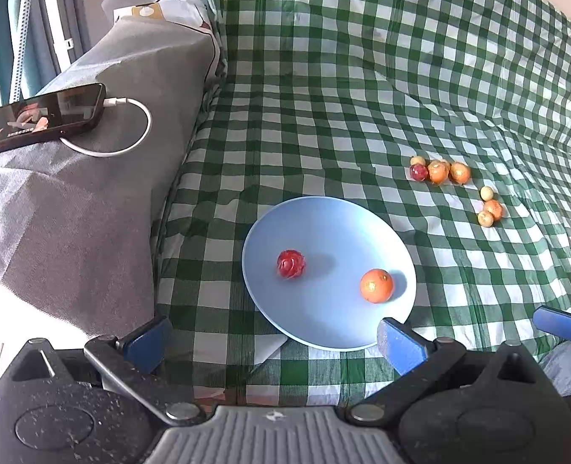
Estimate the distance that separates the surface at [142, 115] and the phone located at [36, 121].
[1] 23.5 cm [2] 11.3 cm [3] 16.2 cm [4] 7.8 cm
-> [2]
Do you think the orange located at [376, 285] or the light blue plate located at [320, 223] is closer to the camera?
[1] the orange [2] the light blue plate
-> [1]
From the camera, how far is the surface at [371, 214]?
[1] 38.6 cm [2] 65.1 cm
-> [1]
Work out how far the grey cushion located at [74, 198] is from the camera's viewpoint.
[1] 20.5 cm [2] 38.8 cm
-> [1]
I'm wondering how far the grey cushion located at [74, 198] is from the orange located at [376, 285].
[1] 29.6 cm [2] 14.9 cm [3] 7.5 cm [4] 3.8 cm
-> [1]
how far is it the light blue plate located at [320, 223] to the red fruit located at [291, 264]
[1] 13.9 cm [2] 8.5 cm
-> [2]
